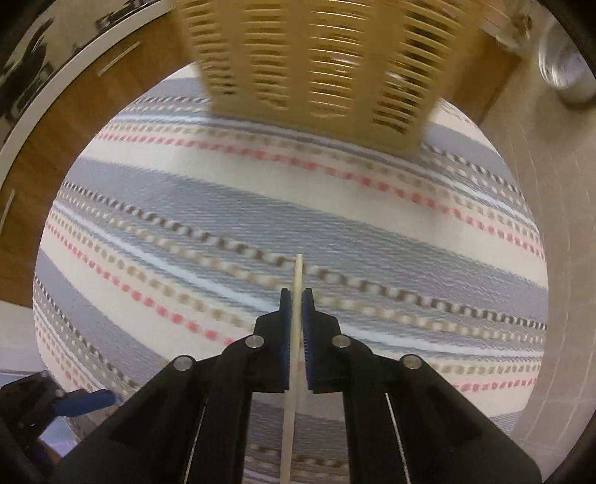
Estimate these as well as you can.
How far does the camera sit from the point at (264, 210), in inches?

about 5.2 in

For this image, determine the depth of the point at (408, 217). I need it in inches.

about 5.1 in

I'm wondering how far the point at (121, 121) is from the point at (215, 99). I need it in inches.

about 5.0 in

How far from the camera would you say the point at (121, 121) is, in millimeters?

about 169 mm

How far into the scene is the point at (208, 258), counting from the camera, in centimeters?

about 12.6 cm

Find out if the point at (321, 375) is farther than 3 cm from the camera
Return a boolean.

true

